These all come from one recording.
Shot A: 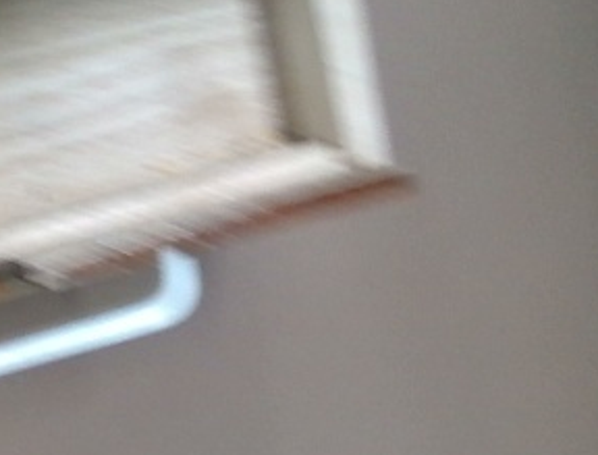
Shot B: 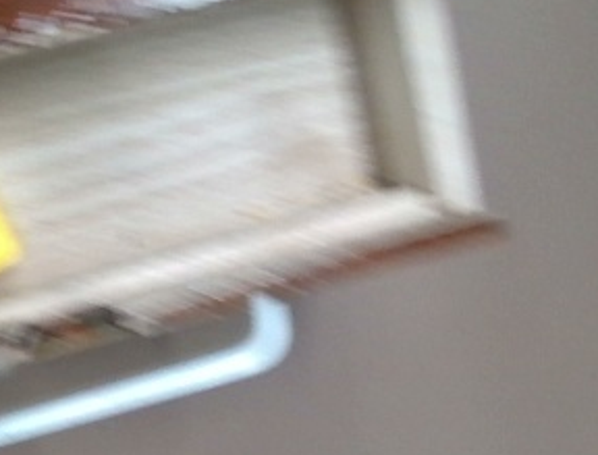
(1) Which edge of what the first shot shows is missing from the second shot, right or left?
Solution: Right.
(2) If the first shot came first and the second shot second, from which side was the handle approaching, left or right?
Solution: Left.
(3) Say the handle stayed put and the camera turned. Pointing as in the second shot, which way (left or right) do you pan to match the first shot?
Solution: Right.
